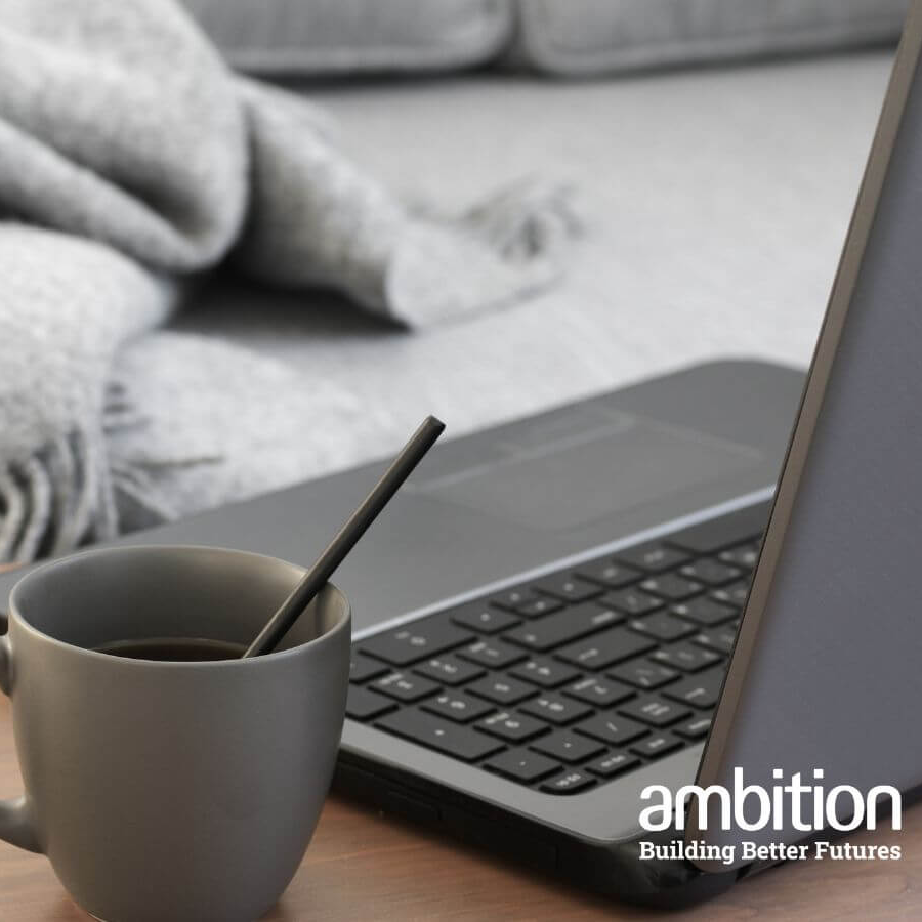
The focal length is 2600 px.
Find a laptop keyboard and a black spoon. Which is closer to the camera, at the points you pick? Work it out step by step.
Laptop keyboard: at (571, 662), depth ≈ 80.7 cm
Black spoon: at (346, 537), depth ≈ 67.8 cm
Depths: 67.8 < 80.7
Closer: black spoon
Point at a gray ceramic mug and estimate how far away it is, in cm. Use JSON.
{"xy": [155, 730], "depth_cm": 65.9}
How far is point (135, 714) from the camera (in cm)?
65.8
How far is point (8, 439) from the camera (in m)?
1.160
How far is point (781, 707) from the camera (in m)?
0.644
